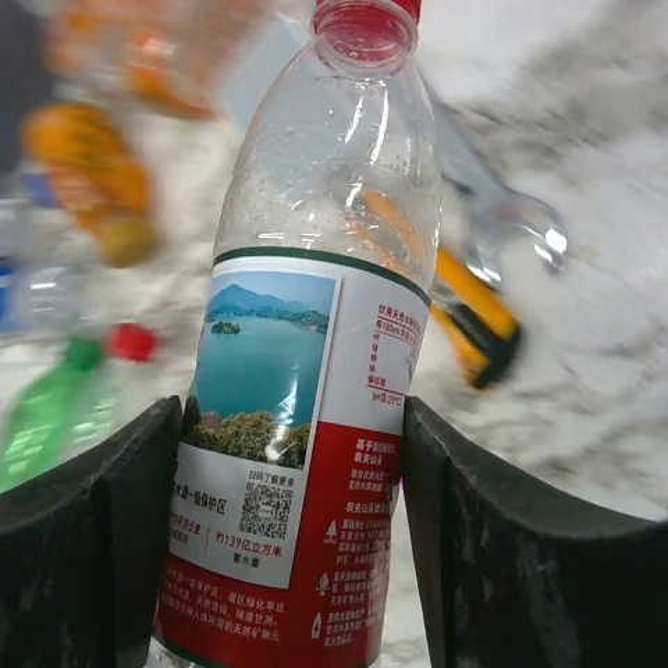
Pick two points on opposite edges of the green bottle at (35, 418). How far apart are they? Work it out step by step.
Actual size ≈ 4.7 cm
Opposite edges: (13, 410), (70, 433)
Apparent size = √((70 − 13)² + (433 − 410)²) = 61 px
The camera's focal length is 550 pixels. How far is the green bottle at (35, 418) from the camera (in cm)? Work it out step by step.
Distance = focal length × actual size ÷ apparent size = 550 × 4.7 ÷ 61 = 42.4 cm
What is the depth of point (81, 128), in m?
0.374
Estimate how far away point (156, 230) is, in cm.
39.6
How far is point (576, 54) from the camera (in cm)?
26.8
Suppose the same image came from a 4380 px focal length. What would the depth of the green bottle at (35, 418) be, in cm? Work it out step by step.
Distance = focal length × actual size ÷ apparent size = 4380 × 4.7 ÷ 61 = 337.5 cm
